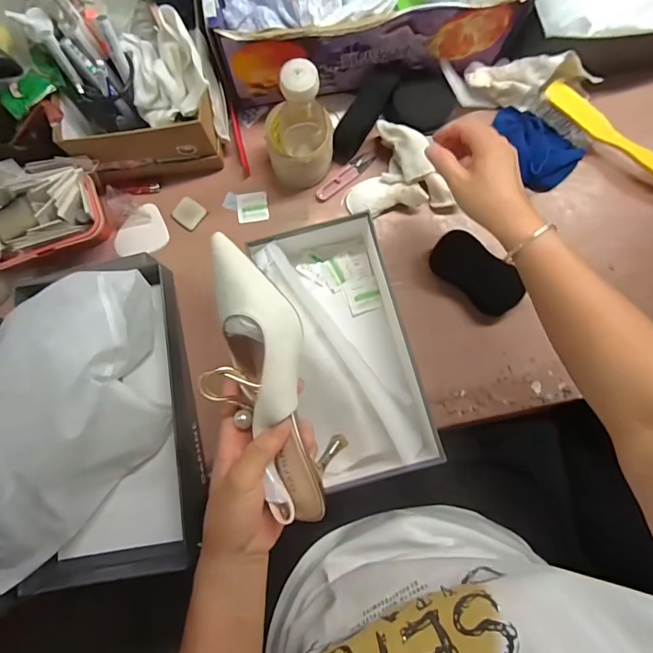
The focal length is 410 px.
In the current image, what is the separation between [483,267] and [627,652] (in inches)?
16.14

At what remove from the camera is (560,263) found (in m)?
0.370

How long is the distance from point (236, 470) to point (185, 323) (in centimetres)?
30.2

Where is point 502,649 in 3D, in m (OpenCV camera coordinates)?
(0.101, 0.185, 0.261)

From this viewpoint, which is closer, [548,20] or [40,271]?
[548,20]

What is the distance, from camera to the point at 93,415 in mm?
351

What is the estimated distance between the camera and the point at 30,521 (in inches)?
14.56

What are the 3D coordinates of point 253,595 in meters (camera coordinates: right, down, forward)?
(-0.059, 0.209, 0.341)

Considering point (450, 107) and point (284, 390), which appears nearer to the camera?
point (284, 390)

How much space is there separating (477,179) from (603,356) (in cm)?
18.9

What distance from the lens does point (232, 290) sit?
0.328 metres

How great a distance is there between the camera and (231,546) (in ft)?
1.047

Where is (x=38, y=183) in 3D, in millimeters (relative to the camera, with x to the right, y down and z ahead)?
(-370, -185, 500)

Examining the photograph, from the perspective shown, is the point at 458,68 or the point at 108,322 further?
the point at 458,68

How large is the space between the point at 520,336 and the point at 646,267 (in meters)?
0.201

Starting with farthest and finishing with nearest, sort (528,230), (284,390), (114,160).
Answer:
(114,160) > (528,230) > (284,390)

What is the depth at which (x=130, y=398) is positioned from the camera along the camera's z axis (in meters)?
0.382

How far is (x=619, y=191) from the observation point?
1.933ft

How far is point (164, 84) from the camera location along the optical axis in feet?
1.586

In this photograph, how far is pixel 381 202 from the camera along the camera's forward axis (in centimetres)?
56.0

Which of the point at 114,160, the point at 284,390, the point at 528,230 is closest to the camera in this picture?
the point at 284,390

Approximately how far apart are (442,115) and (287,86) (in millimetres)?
262

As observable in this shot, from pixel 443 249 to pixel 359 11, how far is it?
1.017ft
